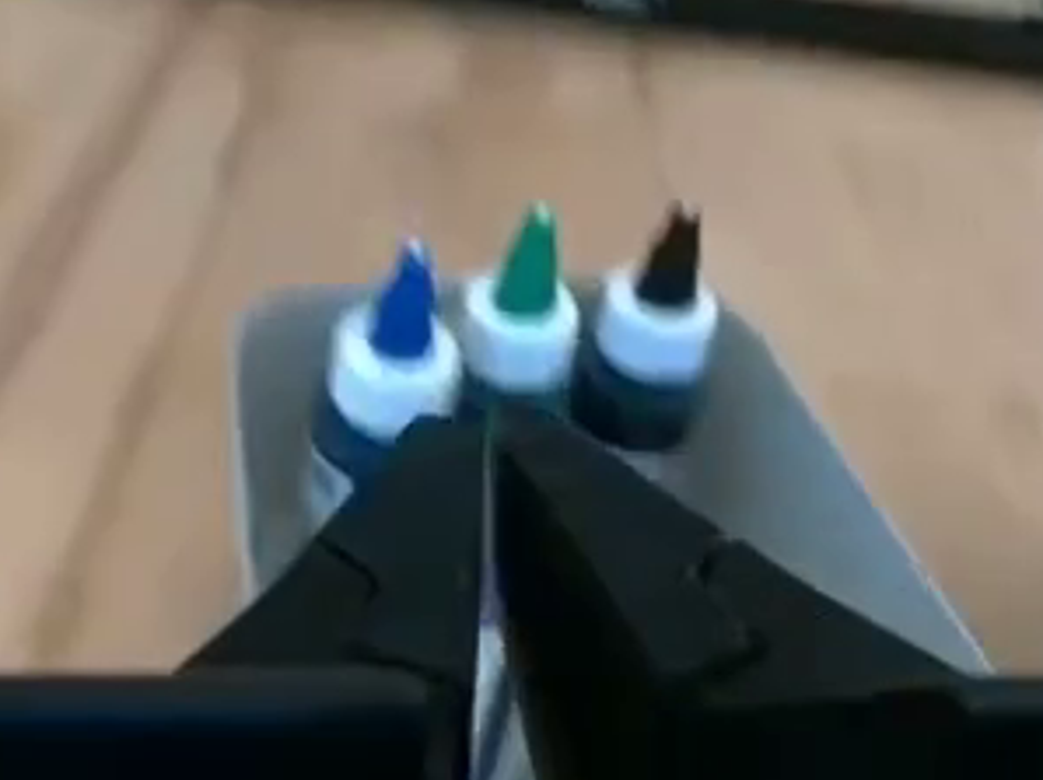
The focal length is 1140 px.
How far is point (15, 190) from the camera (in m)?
0.466
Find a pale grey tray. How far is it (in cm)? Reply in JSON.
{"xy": [768, 480], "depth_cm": 28.6}
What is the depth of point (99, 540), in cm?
32.2
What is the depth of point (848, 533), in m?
0.252
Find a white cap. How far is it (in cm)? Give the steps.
Location: (652, 341)
Edges: (596, 318), (713, 340)
Size in pixels = sqrt((713 - 596)^2 + (340 - 318)^2) = 119 px
Real size: about 2.8 cm
Depth = focal length * real size / size in pixels = 1140 * 2.8 / 119 = 26.8 cm
